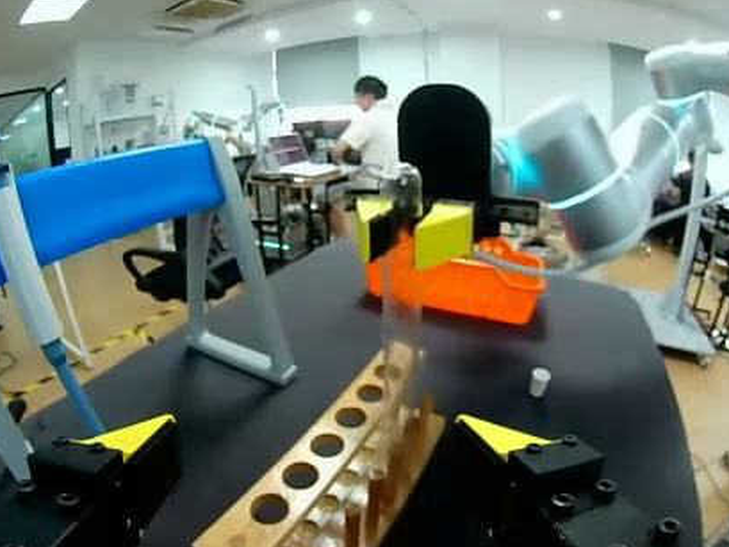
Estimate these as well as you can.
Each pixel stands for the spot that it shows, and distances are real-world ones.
The distance from point (487, 63) to point (122, 77) is 15.5 ft.
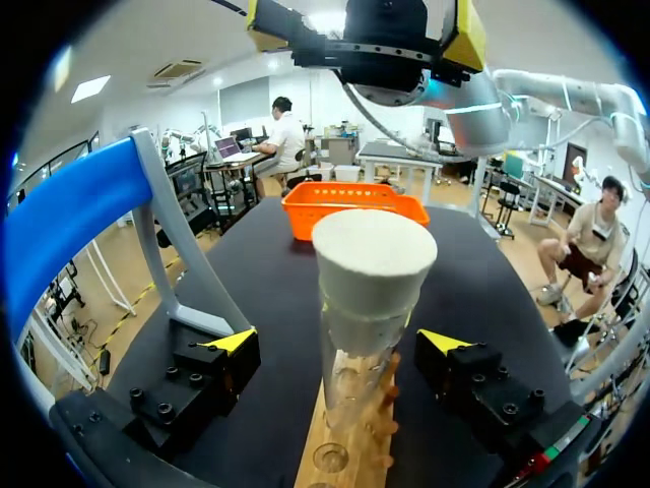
The distance from point (190, 120) to point (434, 191) is 18.8 ft.
